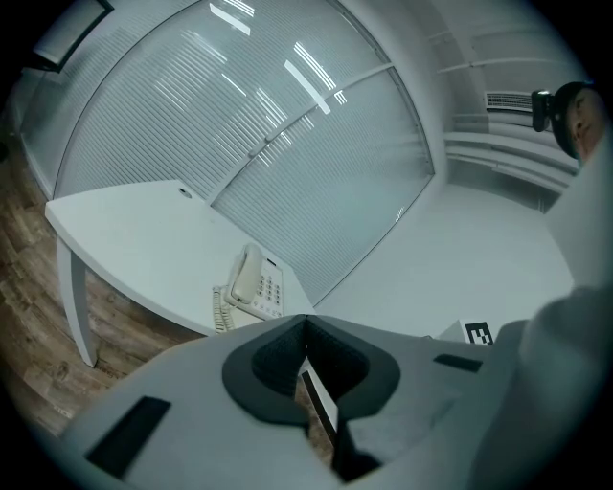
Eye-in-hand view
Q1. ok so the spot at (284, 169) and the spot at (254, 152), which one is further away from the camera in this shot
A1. The spot at (284, 169)

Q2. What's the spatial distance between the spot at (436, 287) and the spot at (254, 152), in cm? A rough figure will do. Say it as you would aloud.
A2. One hundred forty centimetres

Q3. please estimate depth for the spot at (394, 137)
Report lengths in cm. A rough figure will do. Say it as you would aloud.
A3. Eighty-two centimetres

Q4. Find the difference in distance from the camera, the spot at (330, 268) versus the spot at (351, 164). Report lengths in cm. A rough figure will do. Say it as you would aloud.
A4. Twenty-eight centimetres

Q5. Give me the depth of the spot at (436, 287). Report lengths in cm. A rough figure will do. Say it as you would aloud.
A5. Eighty centimetres

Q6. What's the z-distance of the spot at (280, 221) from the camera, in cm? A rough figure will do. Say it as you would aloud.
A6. Eighty-one centimetres

